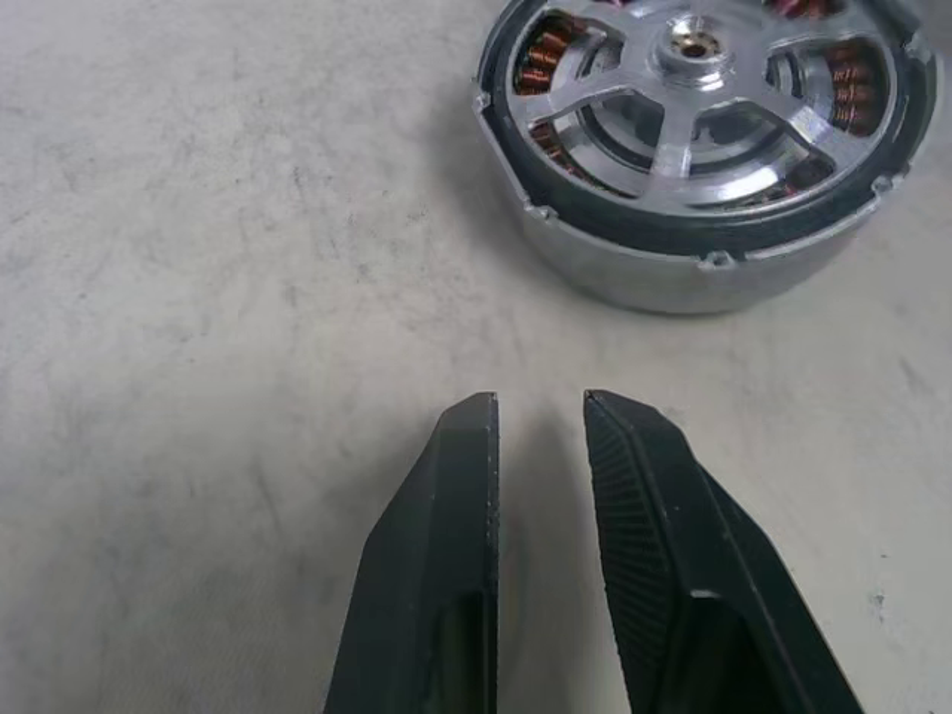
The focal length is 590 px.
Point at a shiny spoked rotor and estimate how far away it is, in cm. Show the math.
Position in the image: (693, 89)
Edge pixels: (497, 157), (914, 157)
Size in the image = 914 - 497 = 417 px
Physical size ~ 7.1 cm
Depth = focal length * physical size / size in the image = 590 * 7.1 / 417 = 10.0 cm
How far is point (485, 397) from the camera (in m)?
0.101
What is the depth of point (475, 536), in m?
0.063
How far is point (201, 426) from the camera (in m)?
0.100
